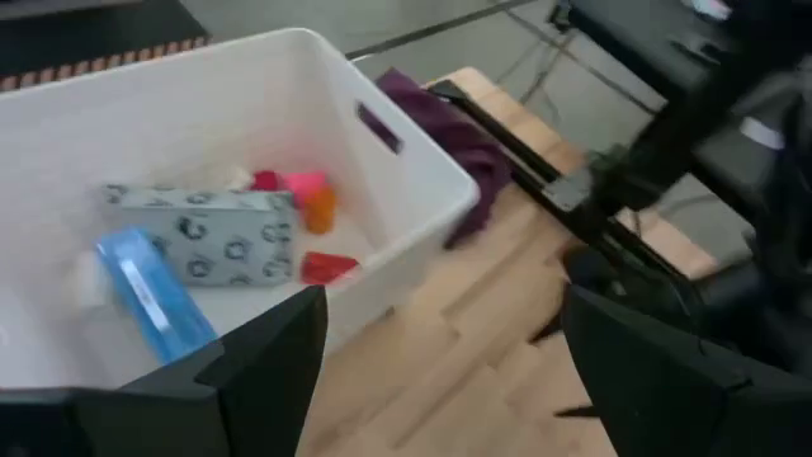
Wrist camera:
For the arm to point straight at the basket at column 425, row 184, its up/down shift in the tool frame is 2 inches down.
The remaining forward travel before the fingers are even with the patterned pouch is 13 inches.
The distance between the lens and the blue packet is 15 inches.
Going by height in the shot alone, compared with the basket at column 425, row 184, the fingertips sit lower.
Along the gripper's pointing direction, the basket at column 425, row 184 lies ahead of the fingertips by 13 inches.
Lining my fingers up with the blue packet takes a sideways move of 10 inches left.
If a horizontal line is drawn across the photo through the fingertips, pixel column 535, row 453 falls below it.
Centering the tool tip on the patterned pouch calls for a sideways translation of 9 inches left.
